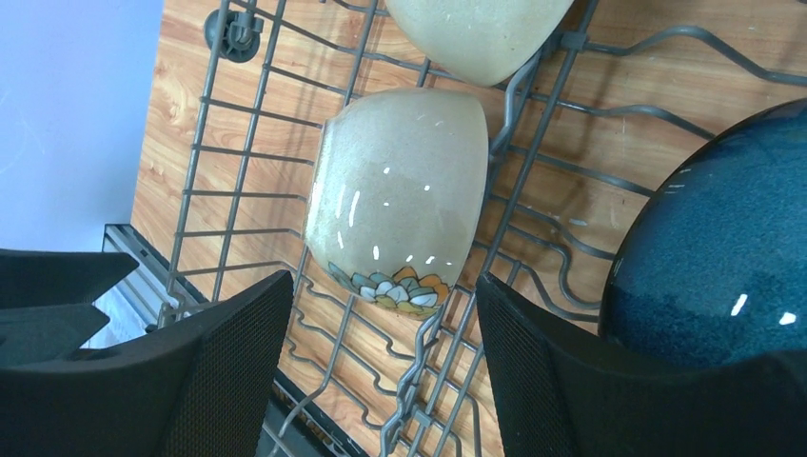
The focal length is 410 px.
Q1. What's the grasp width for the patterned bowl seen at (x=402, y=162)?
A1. 0.069 m.

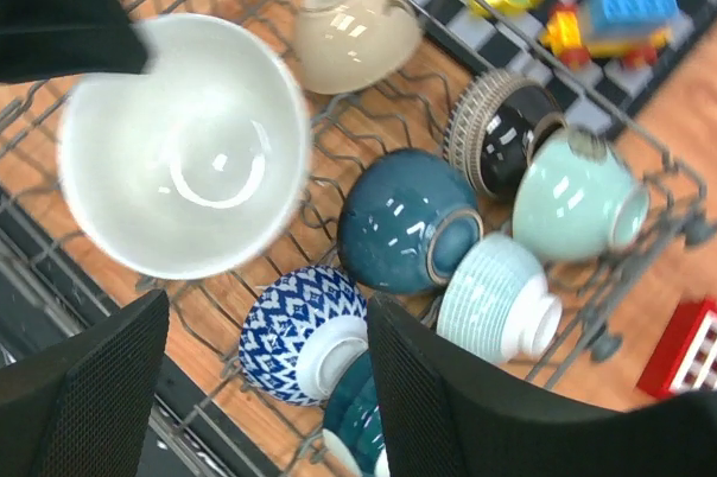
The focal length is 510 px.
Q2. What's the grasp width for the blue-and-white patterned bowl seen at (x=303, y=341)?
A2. 0.080 m.

